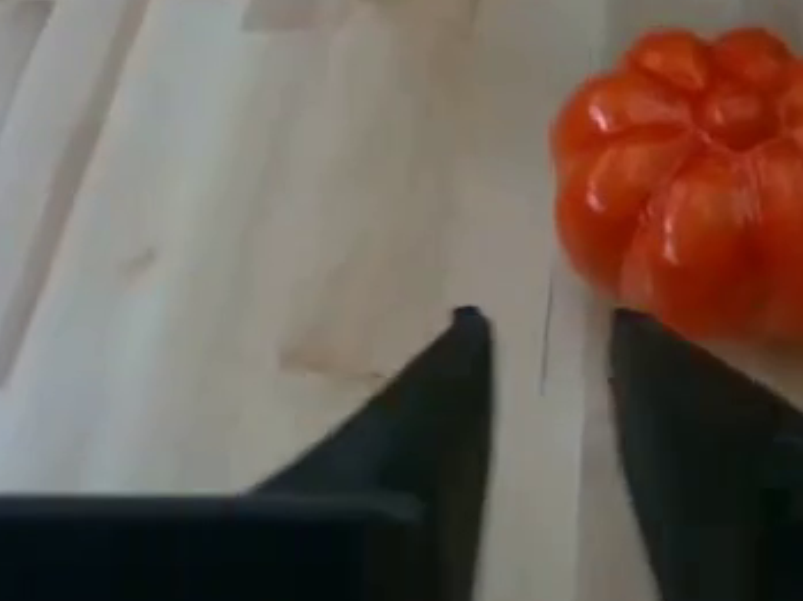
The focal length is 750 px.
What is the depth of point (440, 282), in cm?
21.9
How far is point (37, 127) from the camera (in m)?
0.27
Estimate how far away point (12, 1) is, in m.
0.30
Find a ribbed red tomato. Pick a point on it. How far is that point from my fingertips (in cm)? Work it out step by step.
Where the fingertips would meet: pixel (554, 340), depth ≈ 11.0 cm
Ribbed red tomato: pixel (725, 157), depth ≈ 15.9 cm
Ahead = object depth - fingertip depth = 15.9 - 11.0 = 4.9 cm
Right of the fingertips ≈ 4.1 cm
Down from the fingertips ≈ -3.0 cm
Straight-line distance = sqrt(ahead^2 + right^2 + down^2) = sqrt(4.9^2 + 4.1^2 + (-3.0)^2) = 7.1 cm
